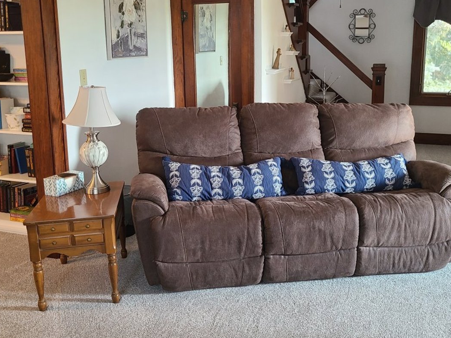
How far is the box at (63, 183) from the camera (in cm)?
326.1
